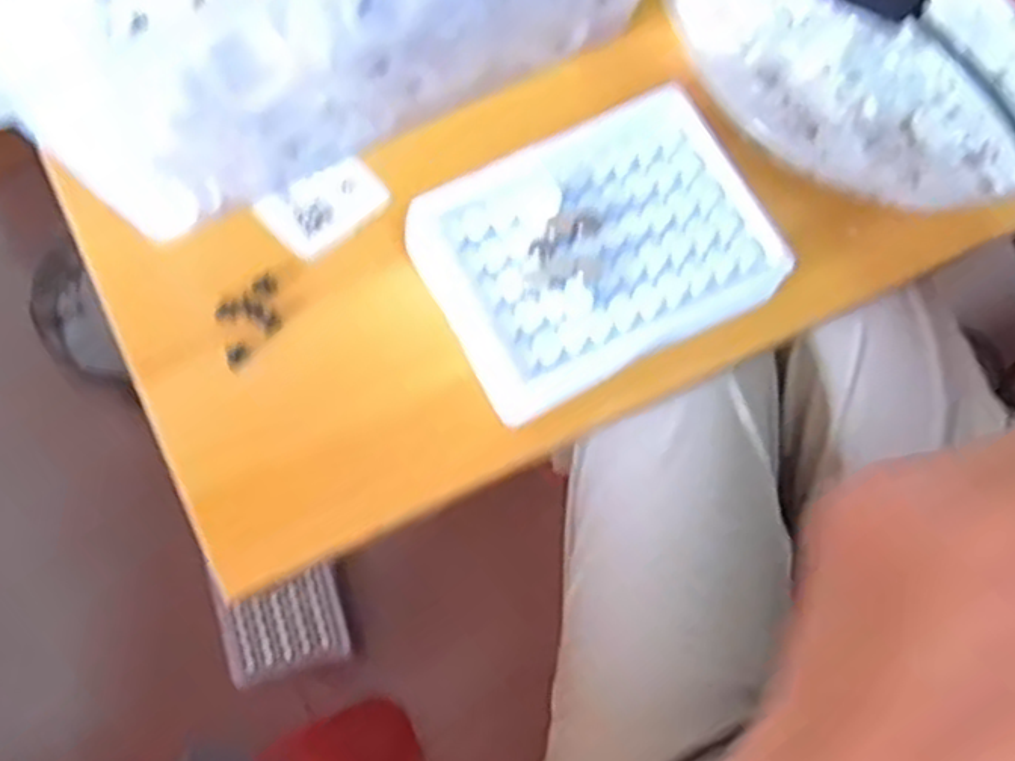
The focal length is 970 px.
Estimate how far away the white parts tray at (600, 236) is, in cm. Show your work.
Endpoints: (447, 324), (740, 174)
Actual size: about 14.0 cm
Apparent size = sqrt((740 - 447)^2 + (324 - 174)^2) = 329 px
Distance = focal length * actual size / apparent size = 970 * 14.0 / 329 = 41.3 cm
